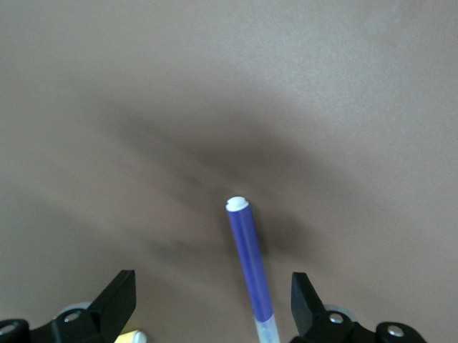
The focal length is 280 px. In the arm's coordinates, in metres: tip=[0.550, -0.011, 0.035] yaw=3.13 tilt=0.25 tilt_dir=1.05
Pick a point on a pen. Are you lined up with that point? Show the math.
Pen: pixel (249, 265)
Where the gripper would land: (224, 241)
Gap right in the image ~ 0.019 m
Gap up in the image ~ -0.015 m
Image right, in the arm's axes = (cos(yaw), sin(yaw)) = (cos(3.13), sin(3.13)) = (-1.000, 0.012)
Image up, in the arm's axes = (-sin(yaw), cos(yaw)) = (-0.012, -1.000)
Move = gap right * image right + gap up * image up = 0.019 * (-1.000, 0.012) + (-0.015) * (-0.012, -1.000) = (-0.019, 0.015) m
New position = tip + move = (0.550, -0.011) + (-0.019, 0.015) = (0.531, 0.004) m
Length of the move = sqrt((-0.019)**2 + 0.015**2) = 0.024 m
Lined up (within 0.02 m)? 0.024 >= 0.02, so no
